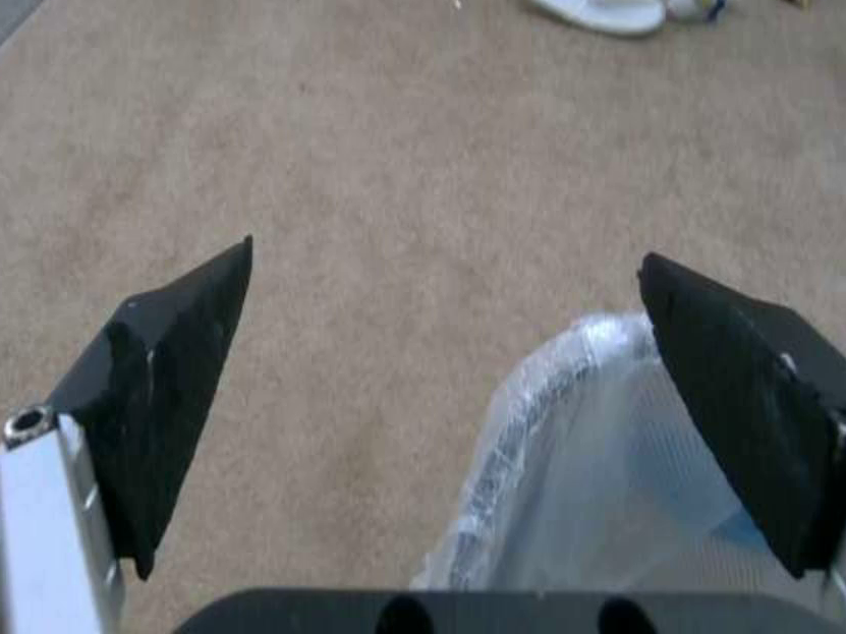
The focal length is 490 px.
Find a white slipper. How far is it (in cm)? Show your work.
Position in the image: (618, 9)
Opposite edges: (534, 2), (664, 13)
Span in the image = √((664 - 534)² + (13 - 2)²) = 130 px
True span ≈ 22.5 cm
Distance = focal length · true span / span in the image = 490 · 22.5 / 130 = 84.8 cm
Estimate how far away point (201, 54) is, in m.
0.768
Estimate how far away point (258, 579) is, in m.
0.403
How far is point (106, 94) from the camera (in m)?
0.706
